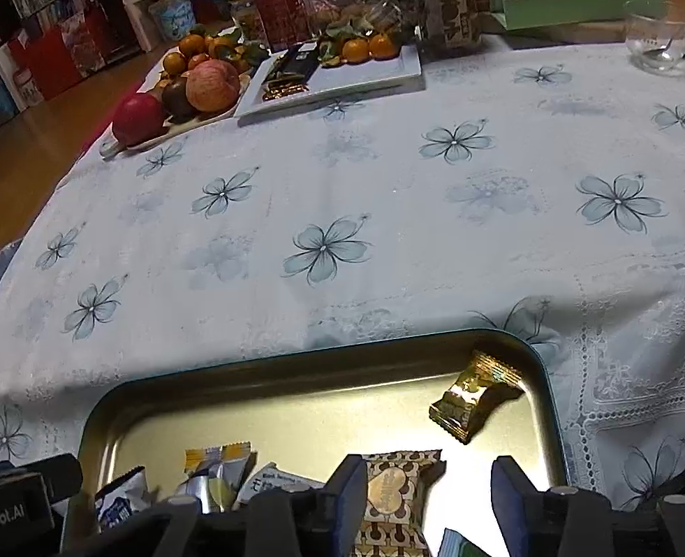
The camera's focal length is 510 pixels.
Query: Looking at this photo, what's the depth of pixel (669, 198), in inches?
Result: 15.0in
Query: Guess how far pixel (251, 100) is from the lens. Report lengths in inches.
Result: 27.3in
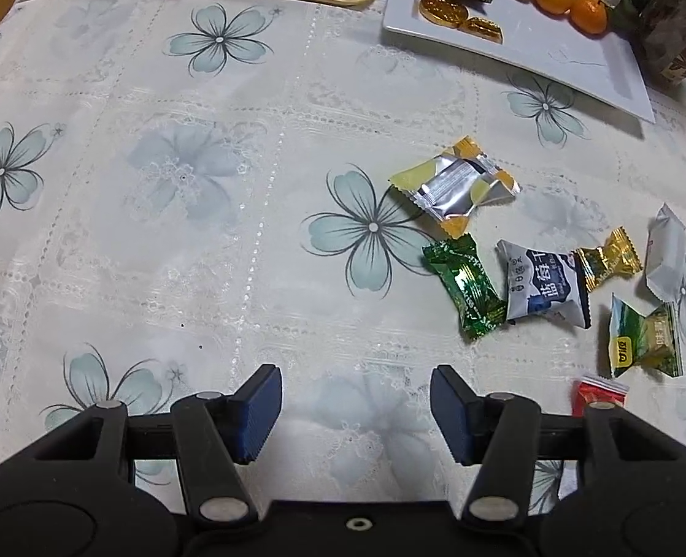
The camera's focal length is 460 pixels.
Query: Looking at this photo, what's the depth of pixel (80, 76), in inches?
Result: 10.7in
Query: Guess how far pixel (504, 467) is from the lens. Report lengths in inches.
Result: 2.9in
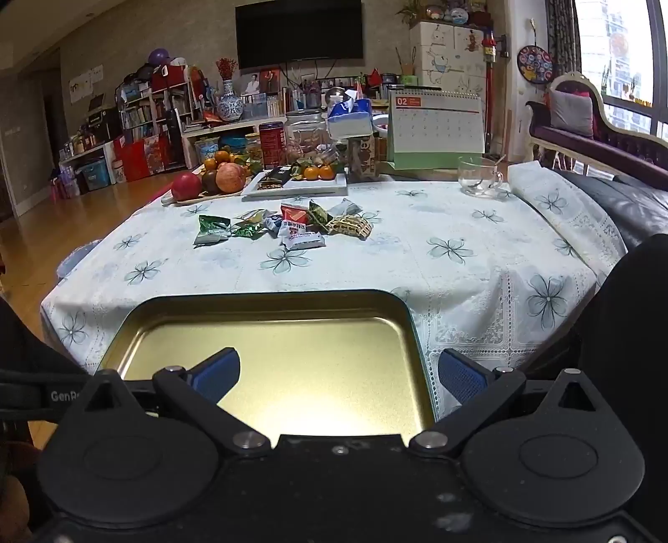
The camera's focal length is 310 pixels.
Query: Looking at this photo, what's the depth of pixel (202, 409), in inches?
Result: 2.6in
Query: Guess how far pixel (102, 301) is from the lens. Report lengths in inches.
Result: 15.3in
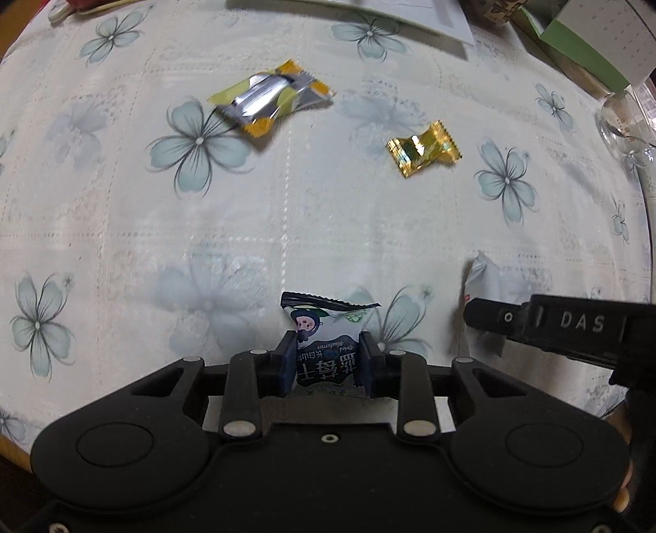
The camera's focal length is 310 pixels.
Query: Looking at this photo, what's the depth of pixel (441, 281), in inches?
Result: 8.2in
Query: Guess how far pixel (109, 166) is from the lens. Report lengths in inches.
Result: 6.6in
